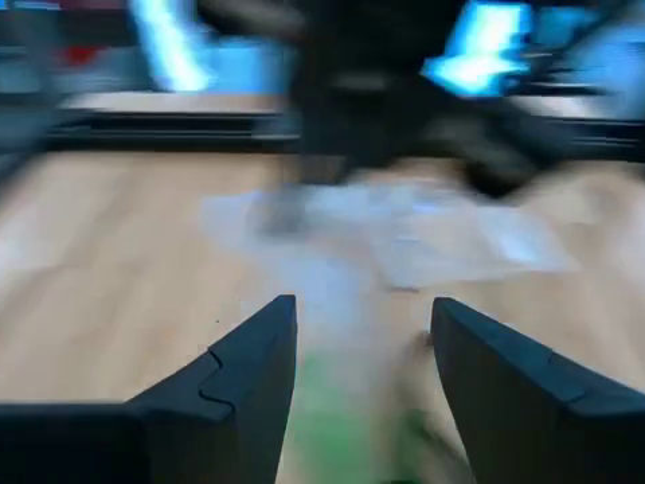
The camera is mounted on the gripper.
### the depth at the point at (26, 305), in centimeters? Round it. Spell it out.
Thirty-six centimetres.

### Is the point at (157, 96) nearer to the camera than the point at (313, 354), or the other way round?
The point at (313, 354).

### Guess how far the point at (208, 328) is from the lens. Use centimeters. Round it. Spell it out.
Thirty-four centimetres.

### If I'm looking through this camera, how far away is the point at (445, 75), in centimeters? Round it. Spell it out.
Seventeen centimetres.

